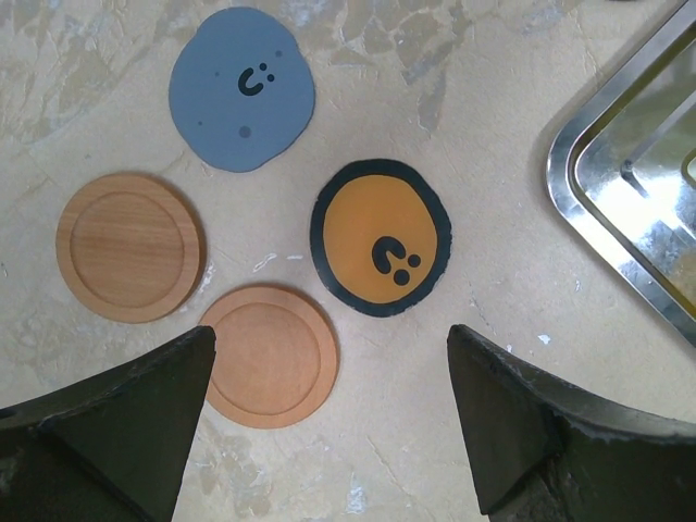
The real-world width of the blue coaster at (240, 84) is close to 3.4 inches.
